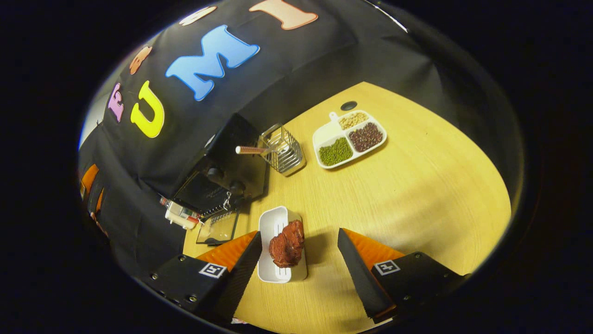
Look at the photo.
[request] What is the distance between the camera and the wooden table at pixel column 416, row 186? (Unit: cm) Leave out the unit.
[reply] 15.7
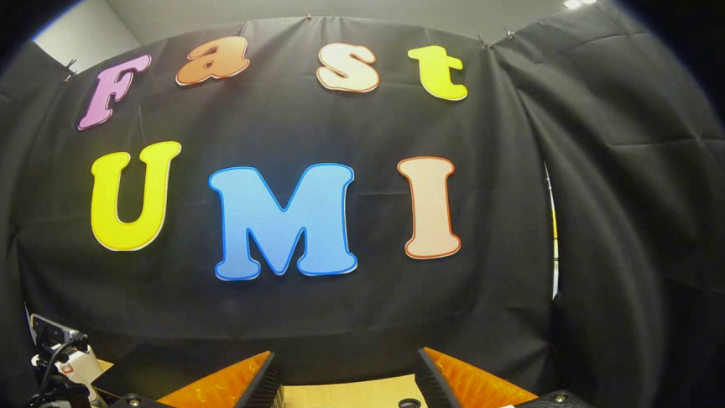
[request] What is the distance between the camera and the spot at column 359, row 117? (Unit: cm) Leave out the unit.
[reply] 68.9
